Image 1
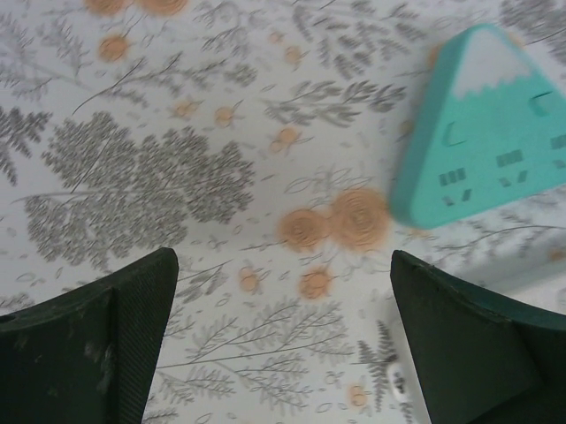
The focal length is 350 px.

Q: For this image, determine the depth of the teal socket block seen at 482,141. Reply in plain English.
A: Seen from the camera, the teal socket block seen at 482,141 lies at a depth of 219 millimeters.
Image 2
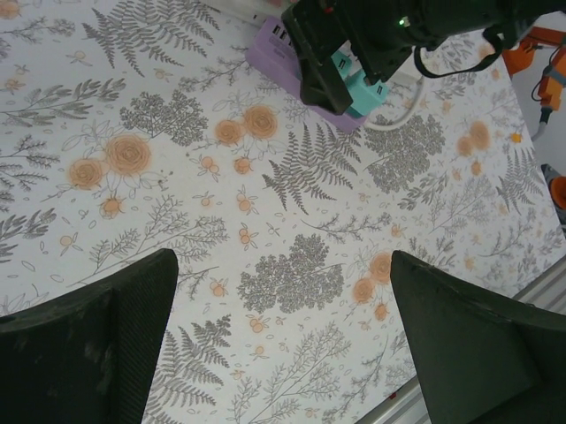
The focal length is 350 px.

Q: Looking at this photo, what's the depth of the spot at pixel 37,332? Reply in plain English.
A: The z-distance from the camera to the spot at pixel 37,332 is 67 millimeters.
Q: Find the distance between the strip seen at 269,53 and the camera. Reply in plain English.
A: From the viewpoint of this photo, the strip seen at 269,53 is 377 millimeters away.
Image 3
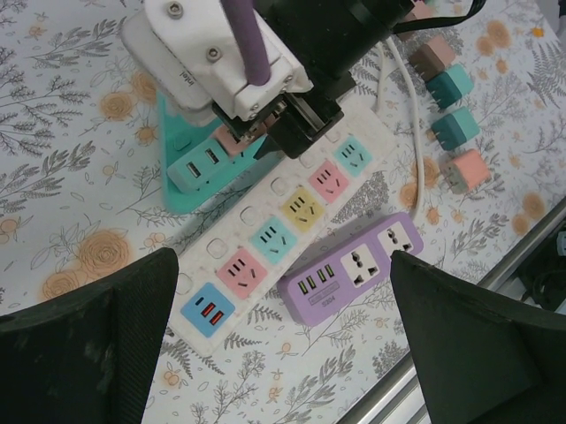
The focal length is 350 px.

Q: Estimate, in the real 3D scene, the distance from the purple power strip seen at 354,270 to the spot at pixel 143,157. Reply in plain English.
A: Going straight from the purple power strip seen at 354,270 to the spot at pixel 143,157 covers 230 millimeters.
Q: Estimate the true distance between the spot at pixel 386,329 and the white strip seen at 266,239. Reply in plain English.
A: The distance from the spot at pixel 386,329 to the white strip seen at 266,239 is 173 millimeters.
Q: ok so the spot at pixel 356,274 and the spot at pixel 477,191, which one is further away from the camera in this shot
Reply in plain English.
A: Measured from the camera, the farther of the spot at pixel 356,274 and the spot at pixel 477,191 is the spot at pixel 477,191.
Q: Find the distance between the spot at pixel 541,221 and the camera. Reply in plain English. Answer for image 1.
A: Relative to the camera, the spot at pixel 541,221 sits at a depth of 258 millimeters.
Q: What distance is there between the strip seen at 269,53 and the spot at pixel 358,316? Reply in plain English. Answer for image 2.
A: The straight-line distance between the strip seen at 269,53 and the spot at pixel 358,316 is 324 millimeters.
